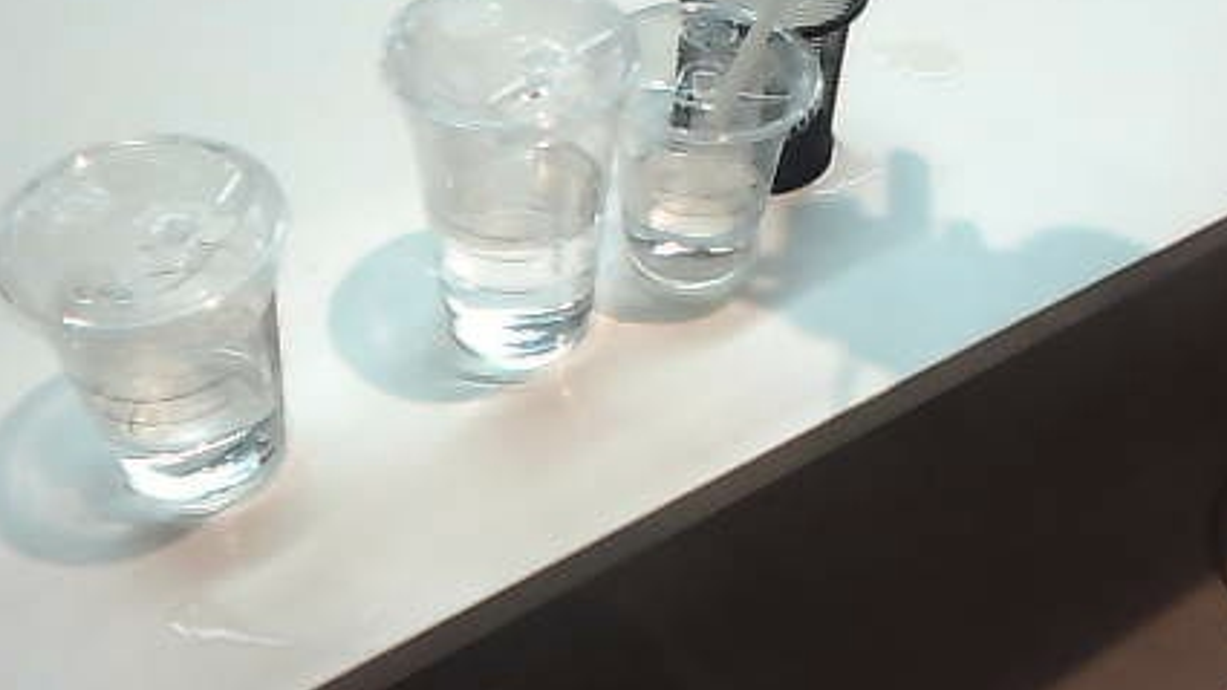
Judging from the image, the cup at [140, 249] is about 139mm long.
The cup at [140, 249] has a width of 84mm.
The camera's distance to the cup at [140, 249] comes out to 441mm.
